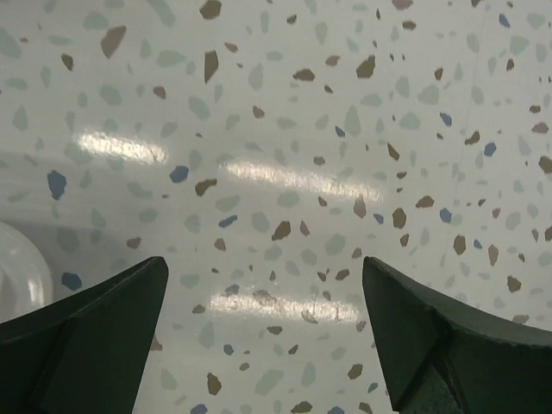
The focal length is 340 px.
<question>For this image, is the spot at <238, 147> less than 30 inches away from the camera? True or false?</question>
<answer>true</answer>
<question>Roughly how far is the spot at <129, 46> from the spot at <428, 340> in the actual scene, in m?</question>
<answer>0.280</answer>
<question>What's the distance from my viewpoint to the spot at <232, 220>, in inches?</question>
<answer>10.9</answer>
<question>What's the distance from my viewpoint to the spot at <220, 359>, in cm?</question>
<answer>27.7</answer>
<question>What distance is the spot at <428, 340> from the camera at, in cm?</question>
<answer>8.5</answer>
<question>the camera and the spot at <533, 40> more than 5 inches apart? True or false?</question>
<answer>true</answer>
